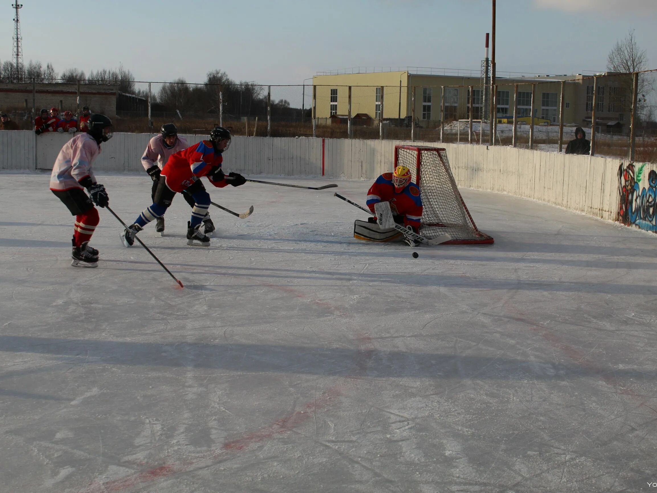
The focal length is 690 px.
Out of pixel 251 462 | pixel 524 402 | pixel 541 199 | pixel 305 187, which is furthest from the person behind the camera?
pixel 541 199

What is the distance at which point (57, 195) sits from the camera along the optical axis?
6.17 meters

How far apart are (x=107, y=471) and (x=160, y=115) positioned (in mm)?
15666

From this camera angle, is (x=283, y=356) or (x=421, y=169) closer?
(x=283, y=356)

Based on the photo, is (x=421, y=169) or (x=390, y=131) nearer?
(x=421, y=169)

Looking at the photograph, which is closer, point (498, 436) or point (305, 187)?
point (498, 436)

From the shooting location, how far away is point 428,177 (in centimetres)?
934

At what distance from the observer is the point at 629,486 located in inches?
101

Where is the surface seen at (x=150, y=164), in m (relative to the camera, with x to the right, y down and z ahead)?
(-2.08, -0.96, 8.02)

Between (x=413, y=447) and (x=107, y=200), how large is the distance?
4.18 m

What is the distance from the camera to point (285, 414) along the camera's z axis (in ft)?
10.3

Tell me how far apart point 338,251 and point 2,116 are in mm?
12899

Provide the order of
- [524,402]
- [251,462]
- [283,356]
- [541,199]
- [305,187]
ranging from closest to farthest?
[251,462] → [524,402] → [283,356] → [305,187] → [541,199]

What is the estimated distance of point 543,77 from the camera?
32.4 metres

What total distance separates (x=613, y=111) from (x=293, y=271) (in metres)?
5.77

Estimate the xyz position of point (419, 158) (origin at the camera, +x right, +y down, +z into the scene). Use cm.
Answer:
(118, -114, 895)

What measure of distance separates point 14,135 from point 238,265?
12319mm

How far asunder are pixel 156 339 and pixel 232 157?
1301 cm

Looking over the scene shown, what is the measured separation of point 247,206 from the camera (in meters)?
10.5

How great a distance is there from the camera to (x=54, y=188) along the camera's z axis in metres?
6.08

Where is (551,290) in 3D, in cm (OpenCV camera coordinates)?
(181, 36, 559)

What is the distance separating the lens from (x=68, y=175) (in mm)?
6027

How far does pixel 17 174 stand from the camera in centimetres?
1540
